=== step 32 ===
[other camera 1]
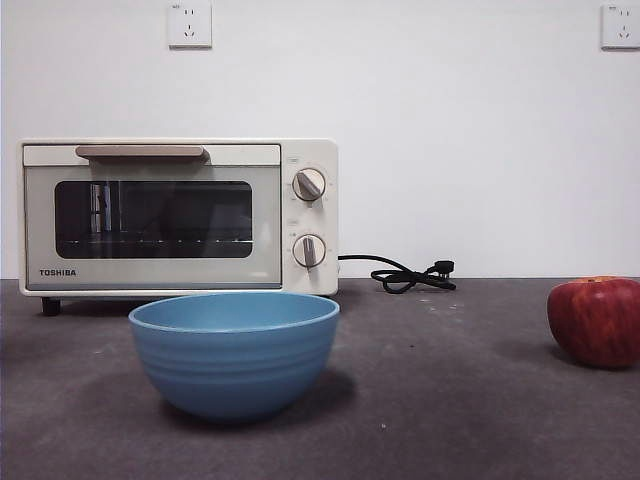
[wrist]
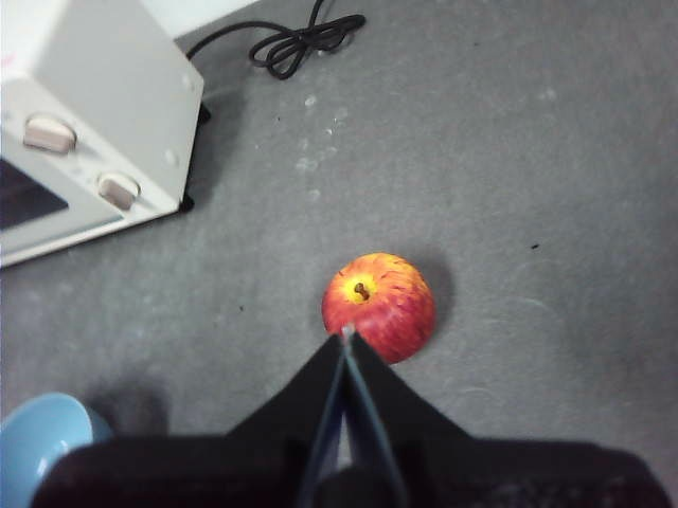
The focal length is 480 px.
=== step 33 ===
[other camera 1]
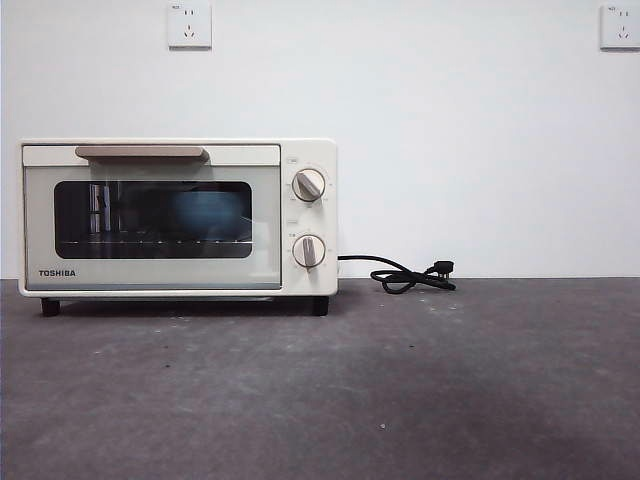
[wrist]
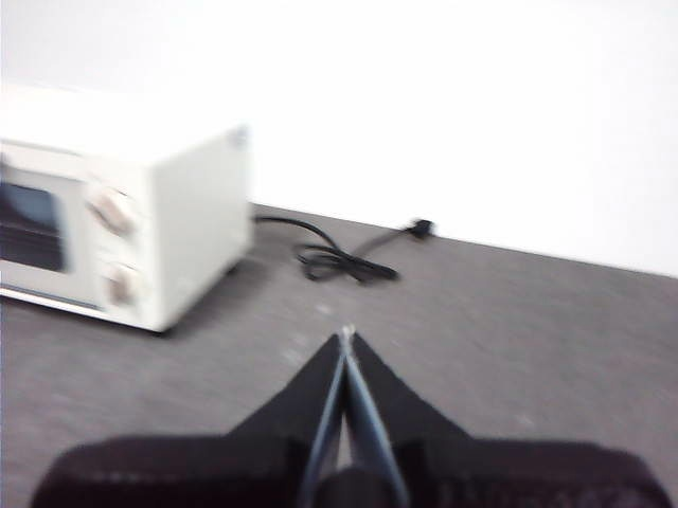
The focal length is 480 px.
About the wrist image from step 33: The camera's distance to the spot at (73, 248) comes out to 446mm.
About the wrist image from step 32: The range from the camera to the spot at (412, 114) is 463mm.
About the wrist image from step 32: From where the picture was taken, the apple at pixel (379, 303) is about 299mm away.
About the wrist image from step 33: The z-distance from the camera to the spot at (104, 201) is 400mm.
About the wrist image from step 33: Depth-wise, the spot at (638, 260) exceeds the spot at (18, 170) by 301mm.
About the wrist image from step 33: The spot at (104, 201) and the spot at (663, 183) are 701mm apart.
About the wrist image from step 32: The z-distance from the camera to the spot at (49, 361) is 481mm.
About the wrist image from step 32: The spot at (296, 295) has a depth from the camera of 407mm.
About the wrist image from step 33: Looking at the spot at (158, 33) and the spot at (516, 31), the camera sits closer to the spot at (516, 31).
